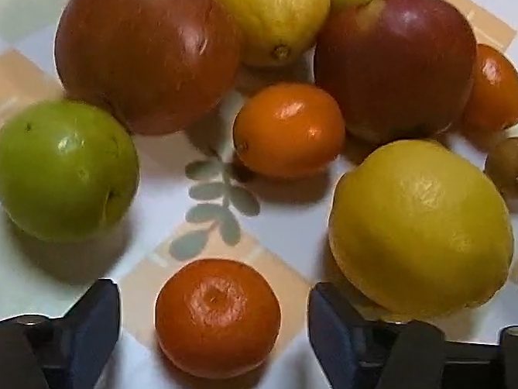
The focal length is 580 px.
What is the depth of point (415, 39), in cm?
20.4
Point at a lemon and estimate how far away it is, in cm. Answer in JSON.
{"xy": [422, 236], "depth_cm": 16.1}
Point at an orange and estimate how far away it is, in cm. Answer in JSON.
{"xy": [215, 313], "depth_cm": 15.0}
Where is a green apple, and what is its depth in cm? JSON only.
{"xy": [65, 166], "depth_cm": 16.4}
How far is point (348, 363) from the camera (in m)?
0.104
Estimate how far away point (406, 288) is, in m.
0.165
